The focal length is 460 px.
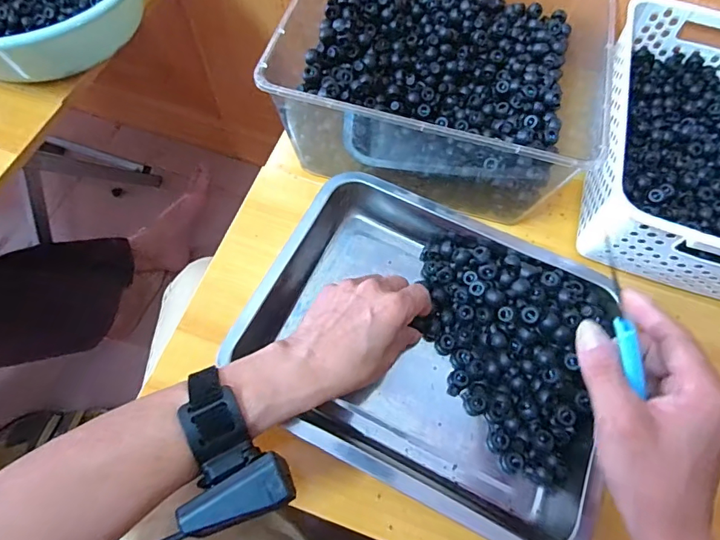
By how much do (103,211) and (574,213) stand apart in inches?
41.33

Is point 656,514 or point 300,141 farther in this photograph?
point 300,141

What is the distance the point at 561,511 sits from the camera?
36.9 centimetres

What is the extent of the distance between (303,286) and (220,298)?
8.1cm

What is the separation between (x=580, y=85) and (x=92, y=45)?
21.80 inches

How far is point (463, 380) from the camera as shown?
41.9 centimetres

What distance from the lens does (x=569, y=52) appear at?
0.513 metres

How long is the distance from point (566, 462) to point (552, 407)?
0.043 meters

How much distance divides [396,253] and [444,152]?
11.5cm

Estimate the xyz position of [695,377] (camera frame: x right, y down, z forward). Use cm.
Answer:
(19.0, 6.0, 26.1)

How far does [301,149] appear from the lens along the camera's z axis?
475 mm

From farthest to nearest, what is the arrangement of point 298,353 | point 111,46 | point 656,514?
point 111,46 → point 298,353 → point 656,514

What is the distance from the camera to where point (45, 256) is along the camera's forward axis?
2.514 feet

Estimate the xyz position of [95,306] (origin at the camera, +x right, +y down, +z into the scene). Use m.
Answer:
(-0.443, 0.060, 0.780)

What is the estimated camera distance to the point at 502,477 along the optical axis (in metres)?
0.399

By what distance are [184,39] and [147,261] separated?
42.3 centimetres

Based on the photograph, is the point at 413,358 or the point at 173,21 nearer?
the point at 413,358

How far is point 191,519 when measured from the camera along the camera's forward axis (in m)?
0.301

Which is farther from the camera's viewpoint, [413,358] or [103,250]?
[103,250]

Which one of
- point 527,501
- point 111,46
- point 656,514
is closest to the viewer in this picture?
point 656,514

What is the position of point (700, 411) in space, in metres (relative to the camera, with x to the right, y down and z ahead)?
(0.186, 0.076, 0.253)

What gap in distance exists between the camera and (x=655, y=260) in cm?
42.6

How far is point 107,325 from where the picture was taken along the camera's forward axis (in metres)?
0.803
